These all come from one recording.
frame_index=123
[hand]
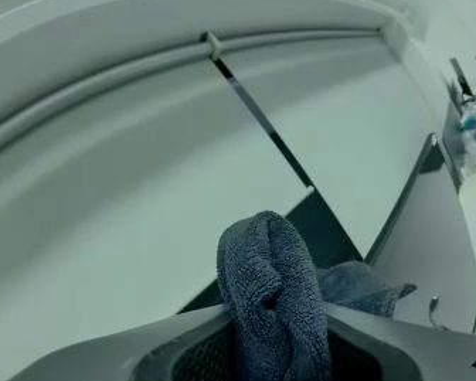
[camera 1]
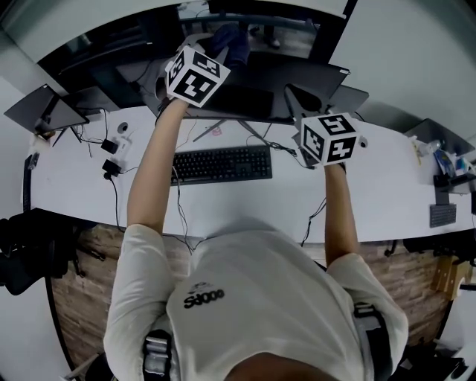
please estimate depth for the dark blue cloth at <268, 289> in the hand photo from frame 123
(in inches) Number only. 3.2
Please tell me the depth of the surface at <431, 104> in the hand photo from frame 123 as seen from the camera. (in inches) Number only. 53.4
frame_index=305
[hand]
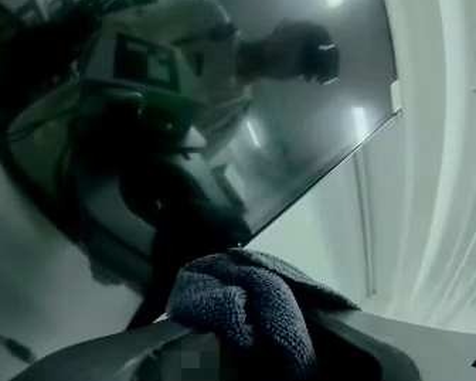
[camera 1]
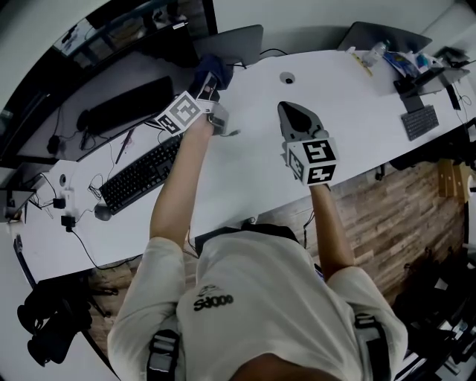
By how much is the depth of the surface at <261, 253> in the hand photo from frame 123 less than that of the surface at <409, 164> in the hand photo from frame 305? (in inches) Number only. 25.2
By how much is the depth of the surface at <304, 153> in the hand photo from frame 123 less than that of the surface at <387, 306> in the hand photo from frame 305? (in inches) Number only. 29.3
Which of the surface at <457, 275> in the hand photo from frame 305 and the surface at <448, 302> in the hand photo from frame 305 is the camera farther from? surface at <448, 302> in the hand photo from frame 305
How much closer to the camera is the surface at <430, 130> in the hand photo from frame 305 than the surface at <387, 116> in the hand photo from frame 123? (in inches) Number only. 11.8
